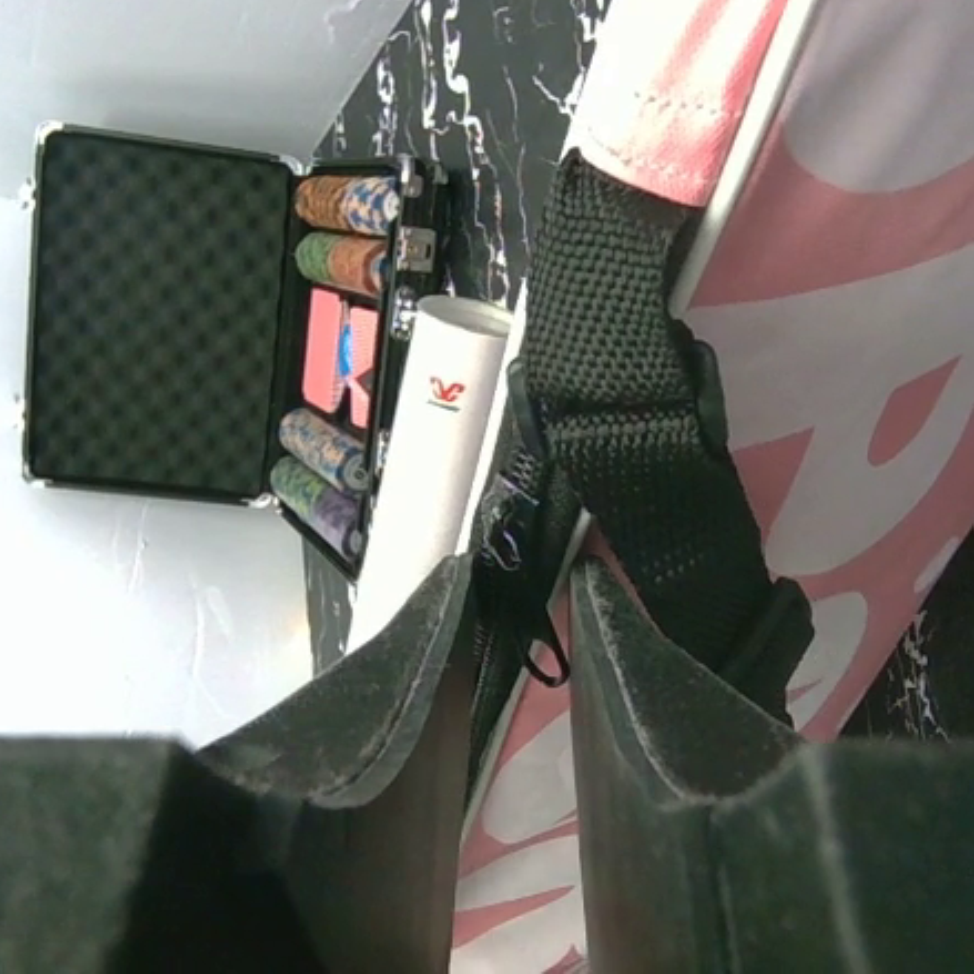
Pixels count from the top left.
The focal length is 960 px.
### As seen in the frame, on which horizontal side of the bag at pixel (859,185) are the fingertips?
left

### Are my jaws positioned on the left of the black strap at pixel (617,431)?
yes

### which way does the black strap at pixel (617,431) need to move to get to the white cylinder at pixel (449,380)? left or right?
left

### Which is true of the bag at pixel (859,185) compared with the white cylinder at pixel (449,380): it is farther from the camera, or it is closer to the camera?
closer

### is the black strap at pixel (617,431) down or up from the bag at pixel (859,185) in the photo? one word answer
down

